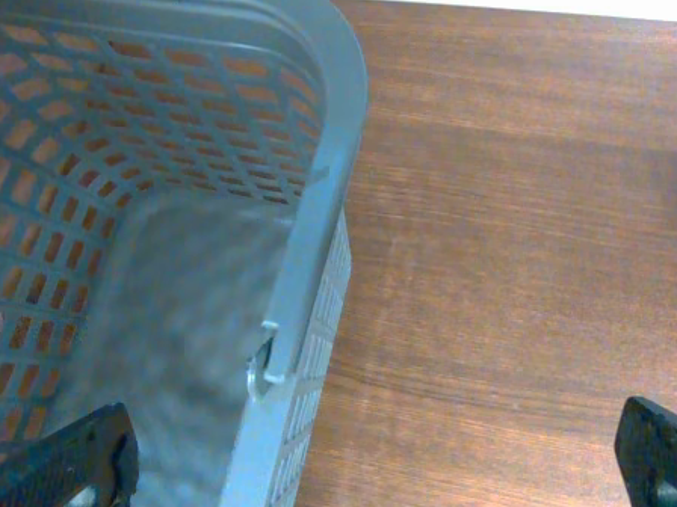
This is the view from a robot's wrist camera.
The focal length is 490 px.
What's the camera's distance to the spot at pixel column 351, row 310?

0.468 meters

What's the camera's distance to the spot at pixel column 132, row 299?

0.479 meters

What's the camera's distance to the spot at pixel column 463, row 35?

0.523 meters

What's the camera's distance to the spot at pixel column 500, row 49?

0.511 meters

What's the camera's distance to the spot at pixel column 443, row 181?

0.484 meters

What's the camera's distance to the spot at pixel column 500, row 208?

0.467 meters

